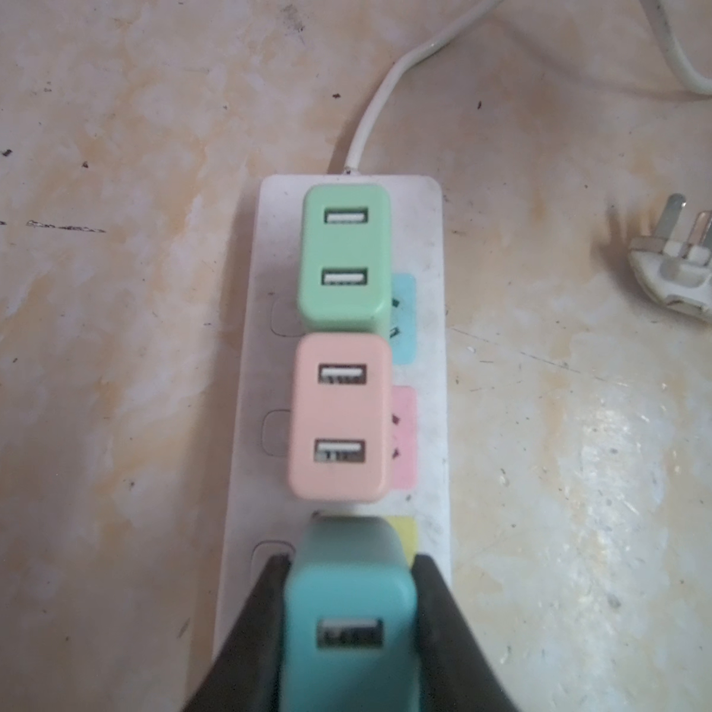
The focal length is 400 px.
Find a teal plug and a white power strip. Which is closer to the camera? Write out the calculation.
Teal plug: at (351, 663), depth ~ 7.3 cm
White power strip: at (268, 515), depth ~ 13.7 cm
Compare the depths: 7.3 < 13.7
Answer: teal plug
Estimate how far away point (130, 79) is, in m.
0.224
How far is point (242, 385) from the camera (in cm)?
14.8
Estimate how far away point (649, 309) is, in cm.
18.2
